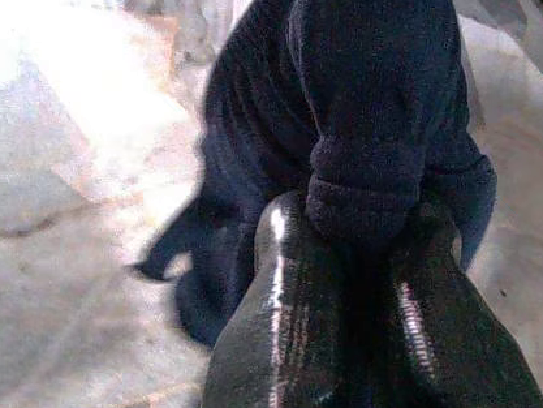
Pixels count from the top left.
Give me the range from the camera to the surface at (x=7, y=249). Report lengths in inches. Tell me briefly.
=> The range from the camera to the surface at (x=7, y=249) is 31.9 inches.
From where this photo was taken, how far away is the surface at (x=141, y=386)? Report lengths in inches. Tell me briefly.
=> Relative to the camera, the surface at (x=141, y=386) sits at a depth of 28.5 inches.
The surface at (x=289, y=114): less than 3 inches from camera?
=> no
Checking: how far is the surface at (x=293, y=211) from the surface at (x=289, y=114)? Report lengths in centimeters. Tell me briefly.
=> Taking depth into account, the surface at (x=293, y=211) and the surface at (x=289, y=114) are 3.2 centimeters apart.
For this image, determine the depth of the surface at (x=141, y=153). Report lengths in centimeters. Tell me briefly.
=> The surface at (x=141, y=153) appears at a camera distance of 91.5 centimeters.
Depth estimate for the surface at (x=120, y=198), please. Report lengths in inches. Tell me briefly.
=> Measured from the camera, the surface at (x=120, y=198) is 34.2 inches away.
